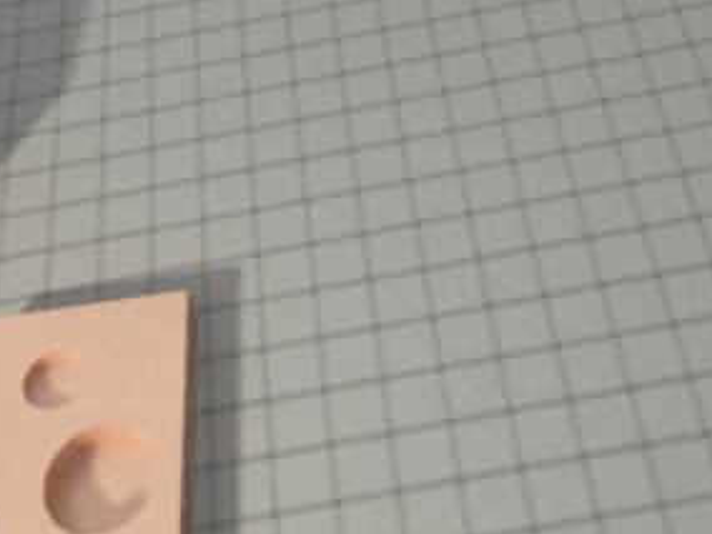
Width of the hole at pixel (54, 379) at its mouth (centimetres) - 2.1 cm
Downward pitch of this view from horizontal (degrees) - 57°
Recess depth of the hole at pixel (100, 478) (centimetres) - 1.0 cm
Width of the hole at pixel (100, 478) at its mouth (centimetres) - 3.5 cm
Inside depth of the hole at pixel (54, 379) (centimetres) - 0.6 cm
